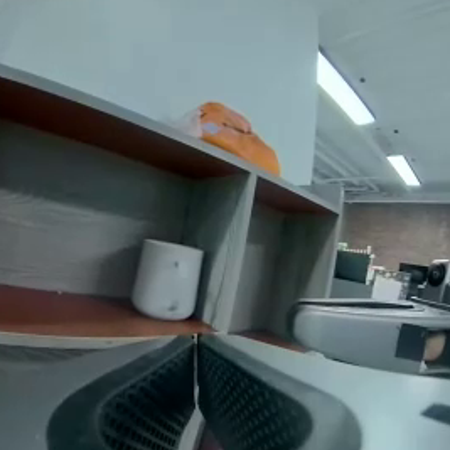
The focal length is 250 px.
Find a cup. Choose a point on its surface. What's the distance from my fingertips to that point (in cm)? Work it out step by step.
Where the fingertips would meet: at (215, 321), depth ≈ 11.0 cm
Cup: at (169, 277), depth ≈ 30.1 cm
Ahead = object depth - fingertip depth = 30.1 - 11.0 = 19.1 cm
Right of the fingertips ≈ -4.3 cm
Down from the fingertips ≈ 3.5 cm
Straight-line distance = √(ahead² + right² + down²) = √(19.1² + (-4.3)² + 3.5²) = 19.9 cm
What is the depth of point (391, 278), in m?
2.003
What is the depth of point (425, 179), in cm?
352.9
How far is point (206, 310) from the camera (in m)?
0.326
